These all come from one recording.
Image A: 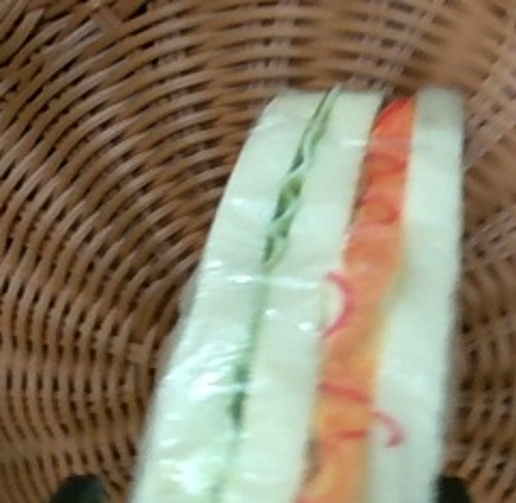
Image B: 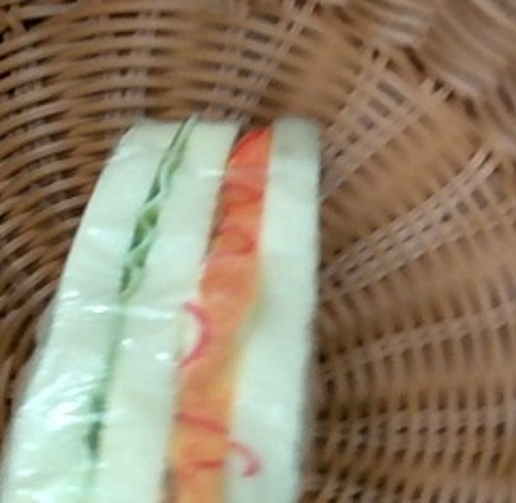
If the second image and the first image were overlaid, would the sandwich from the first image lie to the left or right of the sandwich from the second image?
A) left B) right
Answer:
B) right
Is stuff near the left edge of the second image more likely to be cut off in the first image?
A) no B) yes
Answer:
A) no
